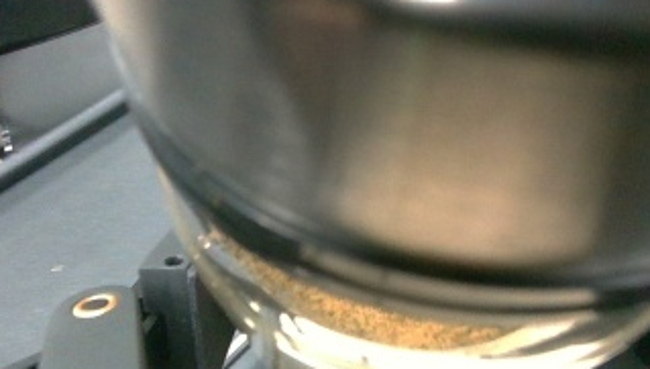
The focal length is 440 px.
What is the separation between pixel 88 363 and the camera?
2.27 inches

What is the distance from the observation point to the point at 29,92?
0.707m

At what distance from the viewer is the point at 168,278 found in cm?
7.3

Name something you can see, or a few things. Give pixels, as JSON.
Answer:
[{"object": "jar", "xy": [420, 192]}]

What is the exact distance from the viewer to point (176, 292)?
0.073 meters
